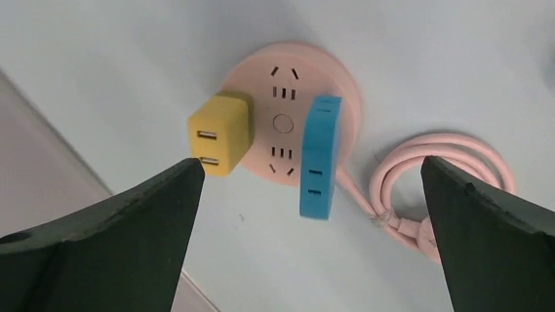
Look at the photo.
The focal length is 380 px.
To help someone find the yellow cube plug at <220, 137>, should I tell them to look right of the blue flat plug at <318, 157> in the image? No
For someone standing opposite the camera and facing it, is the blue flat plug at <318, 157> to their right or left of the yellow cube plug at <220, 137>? Left
